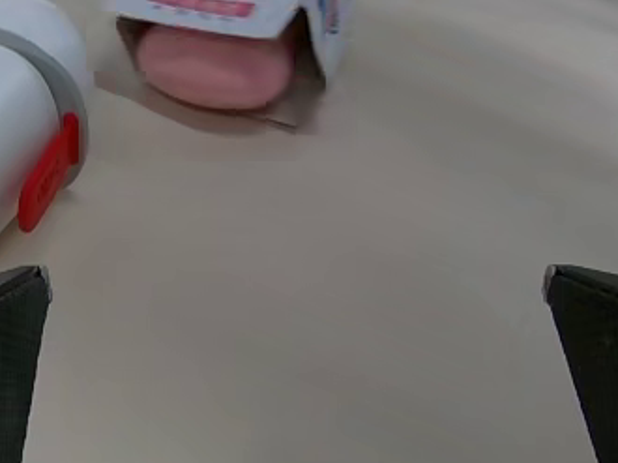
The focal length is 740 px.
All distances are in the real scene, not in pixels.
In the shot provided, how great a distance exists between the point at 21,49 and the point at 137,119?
0.163 feet

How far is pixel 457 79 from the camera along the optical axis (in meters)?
0.278

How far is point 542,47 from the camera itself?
318 millimetres

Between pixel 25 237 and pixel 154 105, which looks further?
pixel 154 105

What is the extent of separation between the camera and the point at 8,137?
0.522 ft

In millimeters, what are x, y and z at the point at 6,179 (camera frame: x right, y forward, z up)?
(-68, 159, 12)

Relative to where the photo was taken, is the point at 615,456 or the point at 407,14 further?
the point at 407,14

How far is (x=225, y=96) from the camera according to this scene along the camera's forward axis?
22.5cm

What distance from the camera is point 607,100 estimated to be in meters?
0.293

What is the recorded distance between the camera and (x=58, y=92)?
0.174 meters

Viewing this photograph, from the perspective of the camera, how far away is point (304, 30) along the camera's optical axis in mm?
249

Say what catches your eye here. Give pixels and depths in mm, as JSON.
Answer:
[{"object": "pink soap bar", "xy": [206, 68], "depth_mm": 223}]

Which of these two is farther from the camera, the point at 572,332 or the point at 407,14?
the point at 407,14

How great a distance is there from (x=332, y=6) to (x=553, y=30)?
133 mm

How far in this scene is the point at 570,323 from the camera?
0.100m

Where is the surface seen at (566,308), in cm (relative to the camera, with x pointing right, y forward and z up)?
(3.4, 10.1, -1.0)

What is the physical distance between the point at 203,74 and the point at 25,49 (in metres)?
0.063

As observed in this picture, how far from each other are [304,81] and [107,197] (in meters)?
0.094
